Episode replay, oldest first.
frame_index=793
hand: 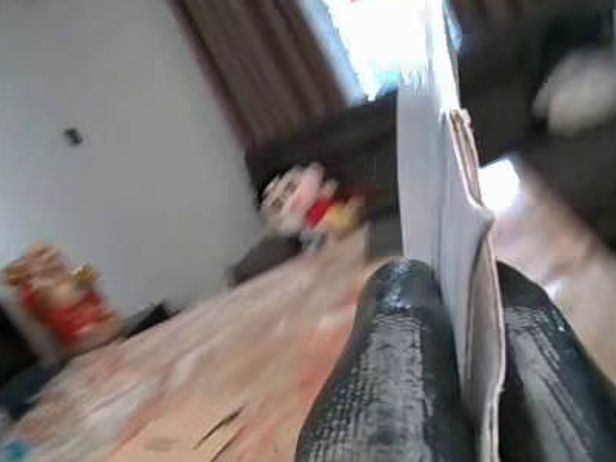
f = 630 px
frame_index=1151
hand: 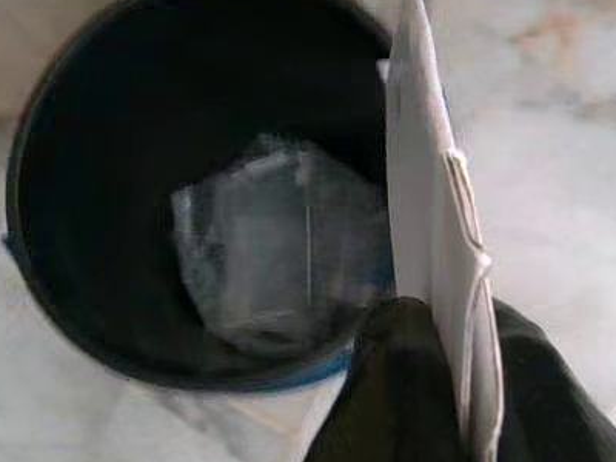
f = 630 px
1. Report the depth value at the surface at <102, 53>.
about 46.6 centimetres
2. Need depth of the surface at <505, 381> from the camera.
about 6.3 centimetres
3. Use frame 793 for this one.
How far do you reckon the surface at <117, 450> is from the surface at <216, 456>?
about 14.4 centimetres
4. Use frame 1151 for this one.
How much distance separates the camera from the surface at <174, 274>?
about 62.1 centimetres
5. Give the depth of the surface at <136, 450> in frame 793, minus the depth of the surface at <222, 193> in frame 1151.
-13.0 centimetres
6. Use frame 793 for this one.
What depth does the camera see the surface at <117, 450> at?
about 56.3 centimetres
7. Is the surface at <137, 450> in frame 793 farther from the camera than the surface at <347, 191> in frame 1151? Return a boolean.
false
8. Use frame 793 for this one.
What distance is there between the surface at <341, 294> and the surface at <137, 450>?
about 27.2 centimetres
